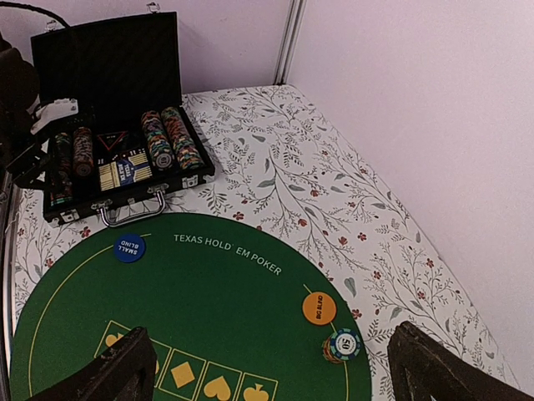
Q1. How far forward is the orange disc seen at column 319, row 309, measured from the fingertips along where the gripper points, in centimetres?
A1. About 20.5 cm.

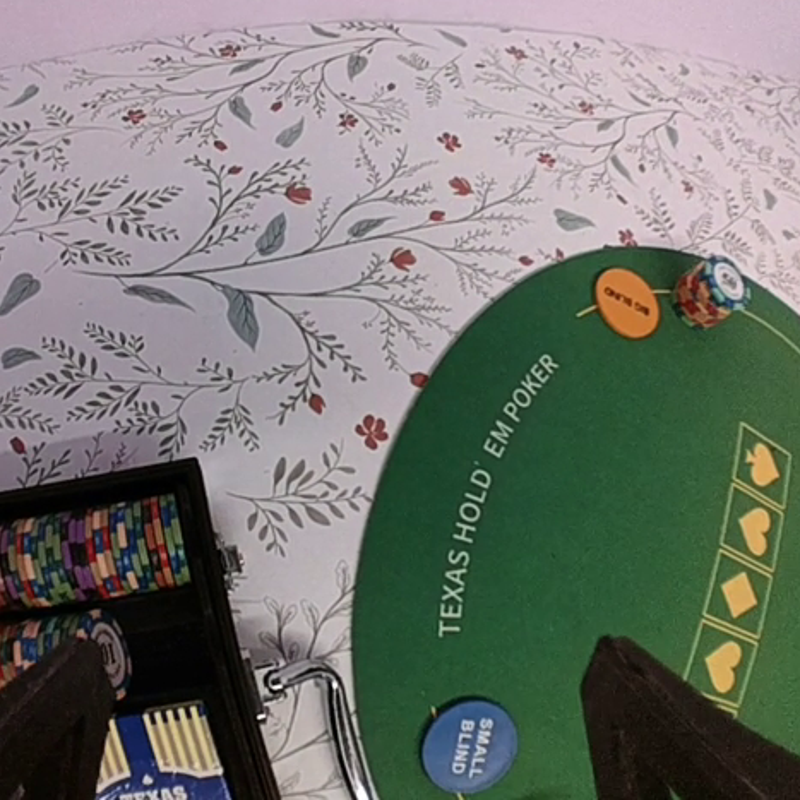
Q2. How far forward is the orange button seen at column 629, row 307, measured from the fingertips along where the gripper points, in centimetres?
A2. About 26.6 cm.

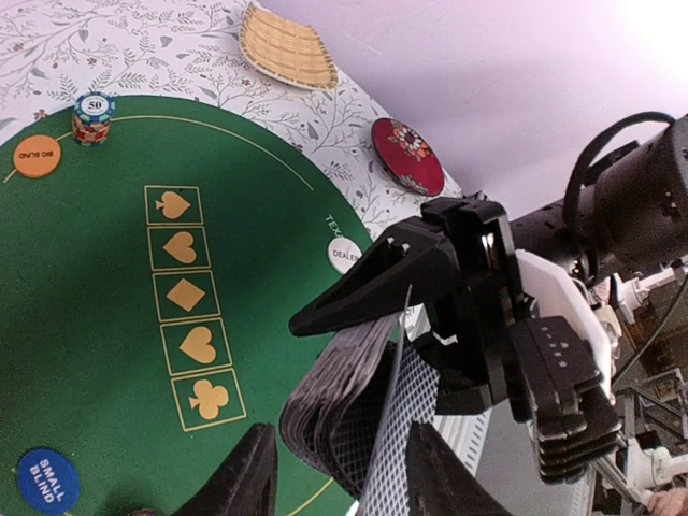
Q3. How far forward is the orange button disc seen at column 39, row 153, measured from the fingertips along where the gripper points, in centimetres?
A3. About 20.4 cm.

